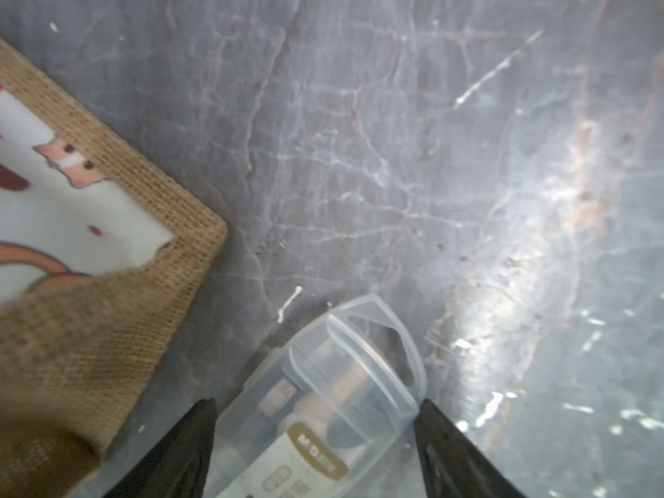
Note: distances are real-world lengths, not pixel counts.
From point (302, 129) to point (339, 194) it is 2.2 cm.
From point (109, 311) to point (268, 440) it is 6.1 cm.
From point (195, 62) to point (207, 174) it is 3.3 cm.
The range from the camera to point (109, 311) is 6.1 cm.
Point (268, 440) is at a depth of 8.9 cm.
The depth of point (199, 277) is 9.2 cm.
